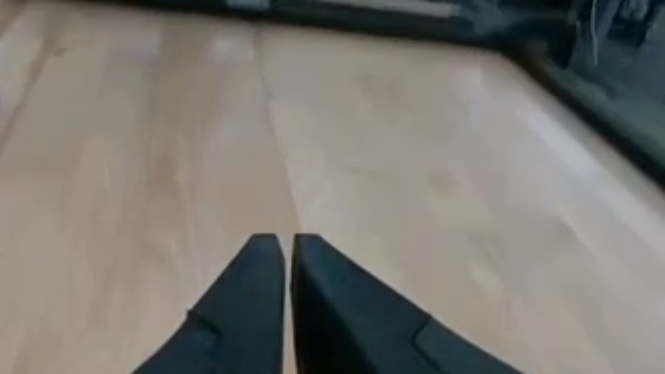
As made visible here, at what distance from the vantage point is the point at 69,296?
29.6cm

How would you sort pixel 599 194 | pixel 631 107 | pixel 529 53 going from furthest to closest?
pixel 631 107
pixel 529 53
pixel 599 194

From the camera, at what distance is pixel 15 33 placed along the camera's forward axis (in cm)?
55.0

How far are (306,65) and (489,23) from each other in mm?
281

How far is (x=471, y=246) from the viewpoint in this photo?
1.376ft

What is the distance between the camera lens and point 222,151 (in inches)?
17.70

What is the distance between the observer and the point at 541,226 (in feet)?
1.516

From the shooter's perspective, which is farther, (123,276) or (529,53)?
(529,53)

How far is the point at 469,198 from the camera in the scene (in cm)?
47.2

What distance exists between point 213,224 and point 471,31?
50.6 centimetres

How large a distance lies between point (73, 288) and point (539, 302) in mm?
250

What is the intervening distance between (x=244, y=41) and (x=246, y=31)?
38 mm

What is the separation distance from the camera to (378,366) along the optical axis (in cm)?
6.8

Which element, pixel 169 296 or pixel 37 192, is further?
pixel 37 192

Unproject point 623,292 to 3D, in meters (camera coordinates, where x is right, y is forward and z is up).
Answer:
(0.166, 0.415, -0.060)

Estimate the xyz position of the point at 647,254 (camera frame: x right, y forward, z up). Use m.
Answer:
(0.200, 0.463, -0.042)

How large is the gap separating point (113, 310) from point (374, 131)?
292 mm

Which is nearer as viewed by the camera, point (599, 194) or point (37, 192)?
point (37, 192)

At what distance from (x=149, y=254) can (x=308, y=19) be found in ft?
1.474

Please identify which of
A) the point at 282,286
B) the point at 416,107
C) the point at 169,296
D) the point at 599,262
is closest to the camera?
the point at 282,286

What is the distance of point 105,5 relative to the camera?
0.666 meters

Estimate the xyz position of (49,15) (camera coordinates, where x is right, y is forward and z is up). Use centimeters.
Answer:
(-28.1, 60.8, 17.1)

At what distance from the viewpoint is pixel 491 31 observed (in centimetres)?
77.8
